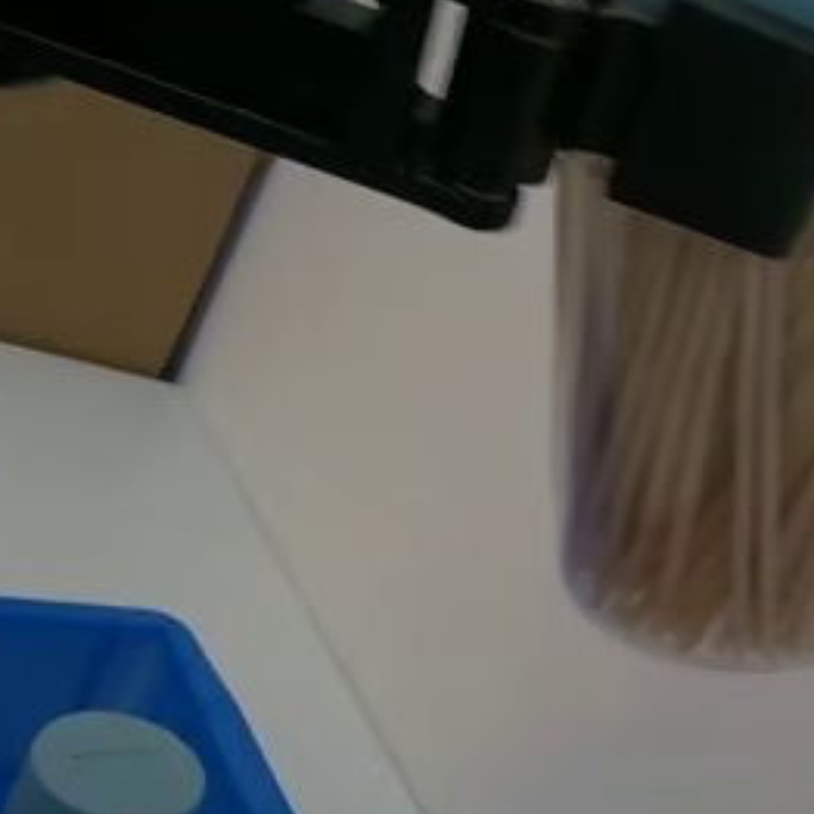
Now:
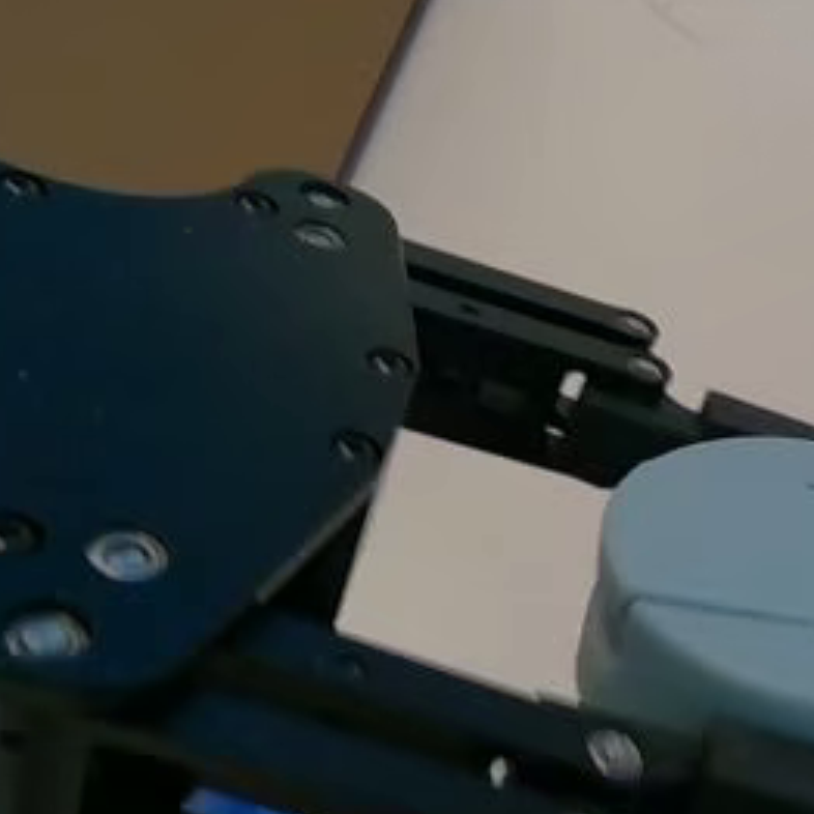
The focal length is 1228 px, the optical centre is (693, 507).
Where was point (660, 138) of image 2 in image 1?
hidden
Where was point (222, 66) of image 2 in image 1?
out of view
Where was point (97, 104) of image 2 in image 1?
out of view
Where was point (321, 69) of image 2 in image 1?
out of view
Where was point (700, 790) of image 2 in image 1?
moved
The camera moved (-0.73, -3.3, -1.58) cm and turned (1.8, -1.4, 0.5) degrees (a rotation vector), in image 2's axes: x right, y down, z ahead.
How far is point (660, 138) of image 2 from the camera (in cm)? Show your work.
Match in image 1: hidden, so can't triangulate
Estimated depth ≈ 57.7 cm
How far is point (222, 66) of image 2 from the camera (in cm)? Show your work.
Match in image 1: out of view, so can't triangulate
Estimated depth ≈ 70.3 cm
